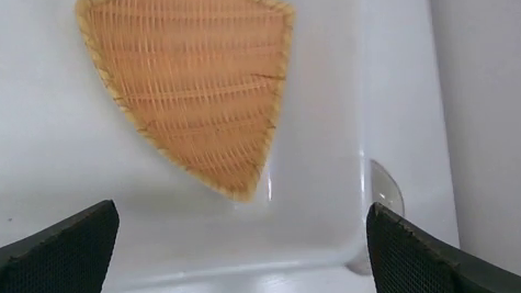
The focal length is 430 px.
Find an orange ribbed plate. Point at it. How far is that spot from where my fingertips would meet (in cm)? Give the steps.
Where the fingertips would meet: pixel (239, 209), depth ≈ 14.9 cm
Orange ribbed plate: pixel (189, 52), depth ≈ 42.3 cm
Forward = object depth − fingertip depth = 42.3 − 14.9 = 27.4 cm
Right of the fingertips ≈ -6.0 cm
Down from the fingertips ≈ -12.4 cm
Straight-line distance = √(forward² + right² + down²) = √(27.4² + (-6.0)² + (-12.4)²) = 30.7 cm
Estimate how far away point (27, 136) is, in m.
0.363
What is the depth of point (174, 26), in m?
0.413
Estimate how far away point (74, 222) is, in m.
0.120
